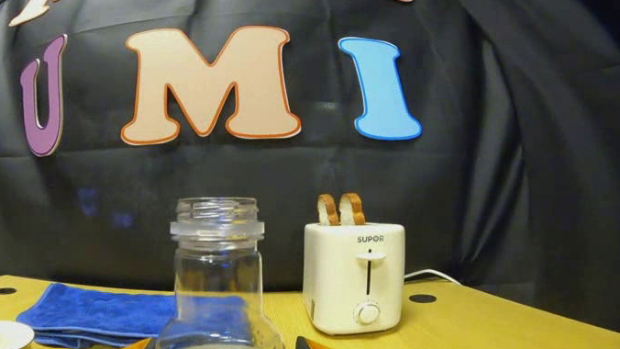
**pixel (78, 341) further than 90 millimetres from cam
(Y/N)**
Y.

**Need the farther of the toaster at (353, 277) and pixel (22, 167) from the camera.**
Pixel (22, 167).

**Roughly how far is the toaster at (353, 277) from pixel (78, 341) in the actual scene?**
359 millimetres.

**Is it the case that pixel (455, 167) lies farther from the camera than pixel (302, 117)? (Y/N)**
Y.

